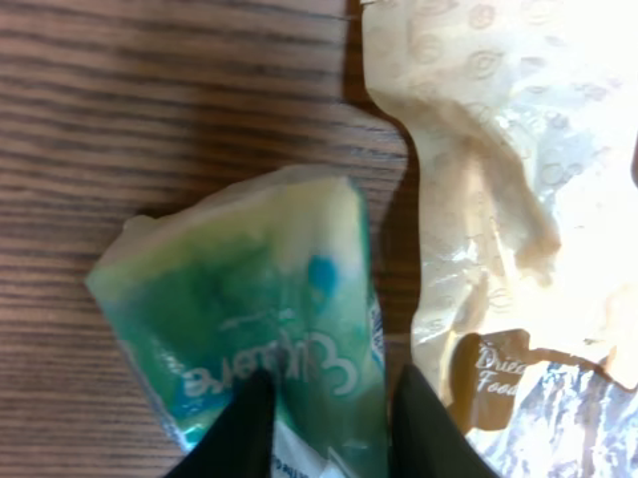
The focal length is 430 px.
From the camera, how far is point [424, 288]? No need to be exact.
0.11 metres
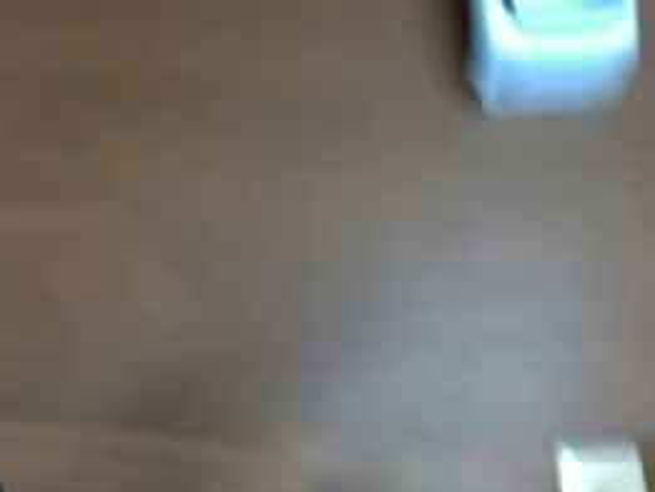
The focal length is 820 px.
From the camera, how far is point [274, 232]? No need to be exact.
0.48 metres
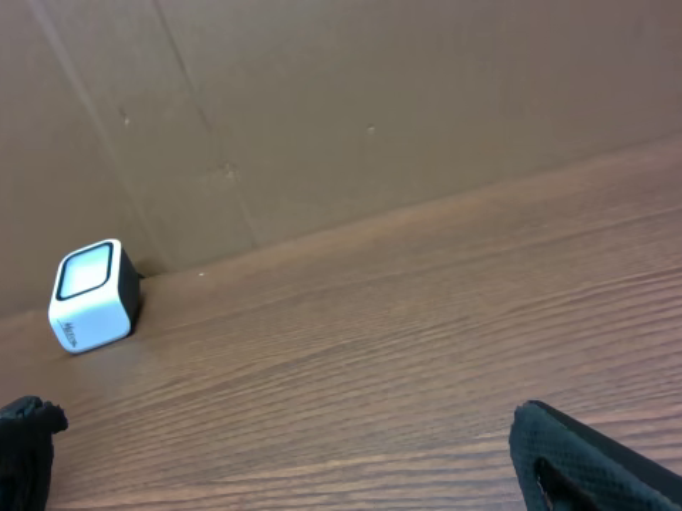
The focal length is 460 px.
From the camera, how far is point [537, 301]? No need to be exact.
0.39 metres
